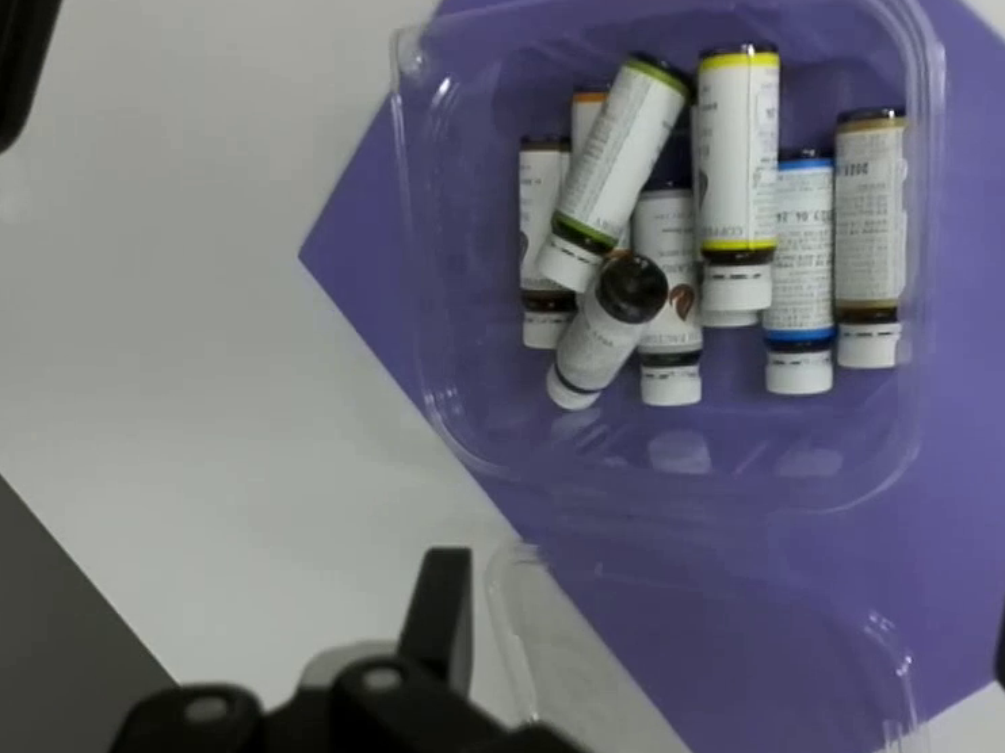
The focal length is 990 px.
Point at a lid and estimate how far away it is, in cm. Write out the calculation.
Position in the image: (801, 369)
Edges: (765, 371), (832, 371)
Size in pixels = 832 − 765 = 67 px
Physical size ≈ 2.2 cm
Depth = focal length × physical size / size in pixels = 990 × 2.2 / 67 = 32.5 cm
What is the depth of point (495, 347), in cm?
42.1
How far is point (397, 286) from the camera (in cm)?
44.3
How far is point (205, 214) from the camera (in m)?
0.50
